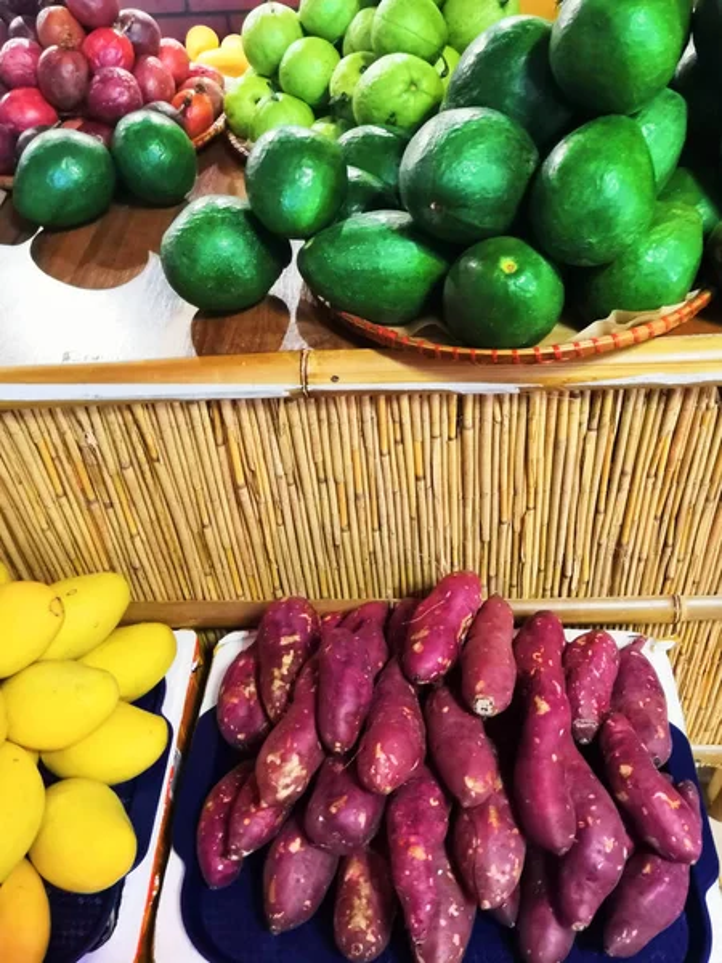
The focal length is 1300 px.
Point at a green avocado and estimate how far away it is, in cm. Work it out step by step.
Position in the image: (376, 267)
Edges: (299, 257), (445, 276)
Size in pixels = √((445 - 299)² + (276 - 257)²) = 147 px
True size ≈ 12.9 cm
Distance = focal length · true size / size in pixels = 1300 · 12.9 / 147 = 114.1 cm
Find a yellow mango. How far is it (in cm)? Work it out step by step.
Position in the image: (114, 748)
Edges: (50, 771), (167, 726)
Size in pixels = √((167 - 50)² + (771 - 726)²) = 125 px
True size ≈ 12.0 cm
Distance = focal length · true size / size in pixels = 1300 · 12.0 / 125 = 124.8 cm
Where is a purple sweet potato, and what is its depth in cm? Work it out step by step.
Position in the image: (589, 846)
Edges: (575, 747), (584, 928)
Size in pixels = √((584 - 575)² + (928 - 747)²) = 181 px
True size ≈ 15.7 cm
Distance = focal length · true size / size in pixels = 1300 · 15.7 / 181 = 112.8 cm
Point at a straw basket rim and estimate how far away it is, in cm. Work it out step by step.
Position in the image: (536, 352)
Edges: (347, 326), (709, 300)
Size in pixels = √((709 - 347)² + (326 - 300)²) = 363 px
True size ≈ 30.8 cm
Distance = focal length · true size / size in pixels = 1300 · 30.8 / 363 = 110.3 cm
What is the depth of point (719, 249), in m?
1.12
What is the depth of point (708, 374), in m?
1.14
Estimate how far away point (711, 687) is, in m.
1.52
